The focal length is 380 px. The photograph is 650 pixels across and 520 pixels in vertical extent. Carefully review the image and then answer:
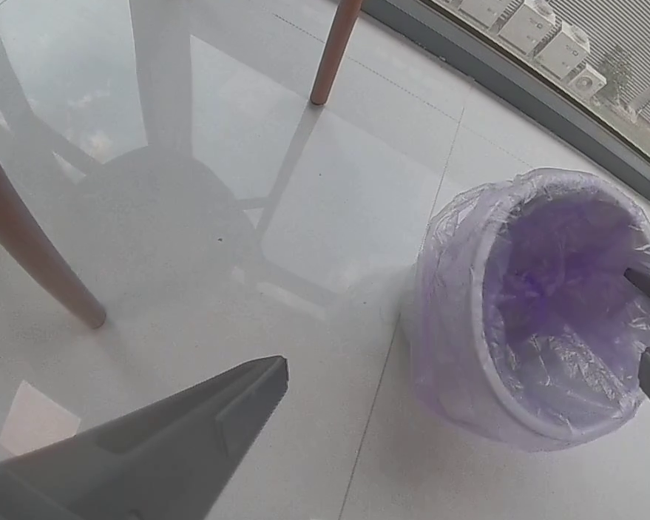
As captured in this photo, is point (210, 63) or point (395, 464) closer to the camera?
point (395, 464)

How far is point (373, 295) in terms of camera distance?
0.515m

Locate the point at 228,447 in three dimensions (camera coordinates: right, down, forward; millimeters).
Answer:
(-23, 41, 86)

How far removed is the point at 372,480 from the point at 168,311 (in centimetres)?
29.9

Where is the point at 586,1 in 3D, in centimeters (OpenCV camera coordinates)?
(45.7, -46.9, 48.1)

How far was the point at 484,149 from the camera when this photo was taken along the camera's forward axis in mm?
626

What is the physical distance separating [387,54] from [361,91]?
0.377 feet

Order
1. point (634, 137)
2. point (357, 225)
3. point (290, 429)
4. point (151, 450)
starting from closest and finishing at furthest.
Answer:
1. point (151, 450)
2. point (290, 429)
3. point (357, 225)
4. point (634, 137)

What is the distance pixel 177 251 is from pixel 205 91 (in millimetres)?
237

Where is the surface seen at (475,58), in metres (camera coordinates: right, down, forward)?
(0.273, -0.385, 0.629)

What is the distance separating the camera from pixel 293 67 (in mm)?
585

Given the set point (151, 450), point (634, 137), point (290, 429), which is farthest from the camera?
point (634, 137)

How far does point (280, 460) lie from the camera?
1.422 ft

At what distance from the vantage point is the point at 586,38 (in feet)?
1.784

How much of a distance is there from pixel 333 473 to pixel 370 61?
24.57 inches

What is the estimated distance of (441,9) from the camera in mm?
637

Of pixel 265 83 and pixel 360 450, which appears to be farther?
pixel 265 83

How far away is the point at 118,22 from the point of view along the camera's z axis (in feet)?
1.751

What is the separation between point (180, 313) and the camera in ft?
1.499

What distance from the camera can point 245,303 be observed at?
1.565ft

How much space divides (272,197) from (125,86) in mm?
271

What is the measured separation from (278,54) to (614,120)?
748mm

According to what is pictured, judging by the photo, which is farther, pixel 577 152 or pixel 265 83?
pixel 577 152
